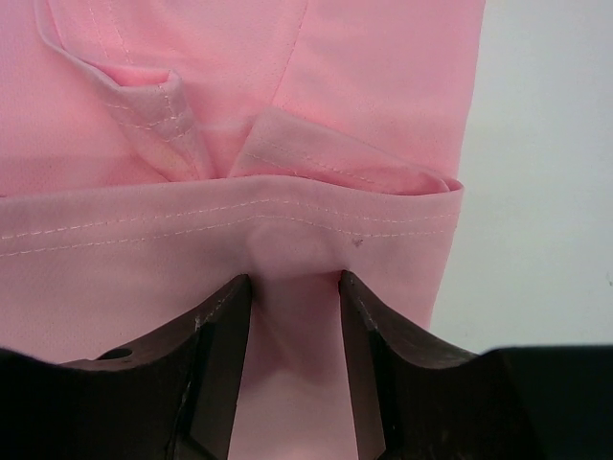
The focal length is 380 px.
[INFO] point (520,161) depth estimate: 7.1 inches
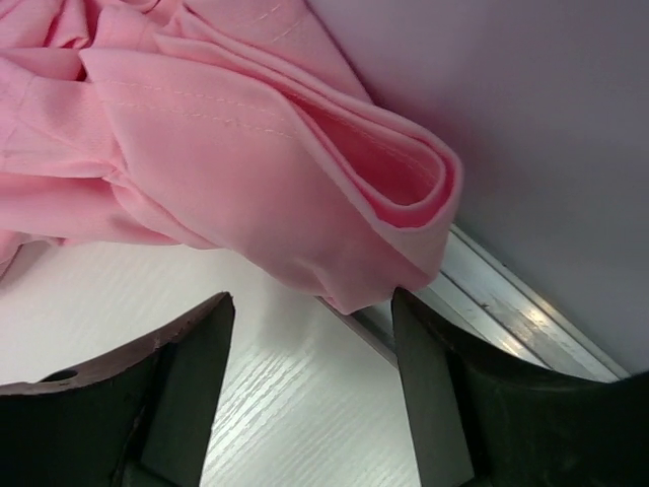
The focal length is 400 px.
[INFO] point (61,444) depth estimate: 2.2 inches
